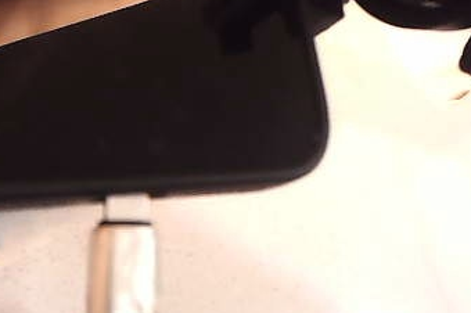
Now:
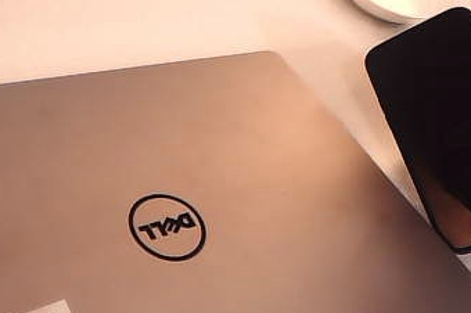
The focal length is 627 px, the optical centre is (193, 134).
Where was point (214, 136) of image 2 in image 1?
out of view
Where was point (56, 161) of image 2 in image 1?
out of view
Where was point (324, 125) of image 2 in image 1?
out of view
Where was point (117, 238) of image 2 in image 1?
out of view
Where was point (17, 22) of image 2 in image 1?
out of view
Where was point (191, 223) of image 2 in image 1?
out of view
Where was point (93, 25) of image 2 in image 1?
out of view
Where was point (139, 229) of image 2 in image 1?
out of view
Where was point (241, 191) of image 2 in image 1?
out of view
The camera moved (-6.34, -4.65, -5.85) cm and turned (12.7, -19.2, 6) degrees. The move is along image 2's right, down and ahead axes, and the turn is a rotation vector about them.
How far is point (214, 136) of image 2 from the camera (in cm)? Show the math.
Match in image 1: out of view, so can't triangulate
Depth: about 36.7 cm
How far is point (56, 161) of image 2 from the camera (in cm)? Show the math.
Match in image 1: out of view, so can't triangulate
Depth: about 31.5 cm
